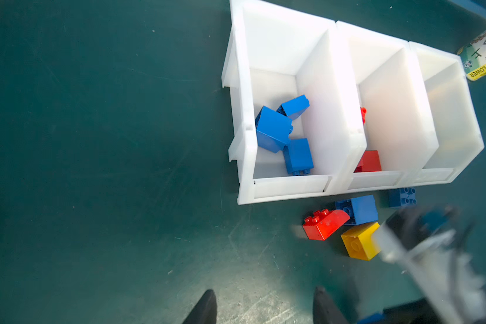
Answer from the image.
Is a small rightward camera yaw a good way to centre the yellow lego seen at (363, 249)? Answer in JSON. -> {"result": "yes"}
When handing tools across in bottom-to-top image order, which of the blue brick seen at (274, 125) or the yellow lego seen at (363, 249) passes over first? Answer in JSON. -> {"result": "the yellow lego"}
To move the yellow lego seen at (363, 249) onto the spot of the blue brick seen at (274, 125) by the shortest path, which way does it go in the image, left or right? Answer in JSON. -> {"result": "left"}
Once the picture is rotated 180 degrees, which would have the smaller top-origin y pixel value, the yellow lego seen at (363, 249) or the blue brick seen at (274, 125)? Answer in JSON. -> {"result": "the yellow lego"}
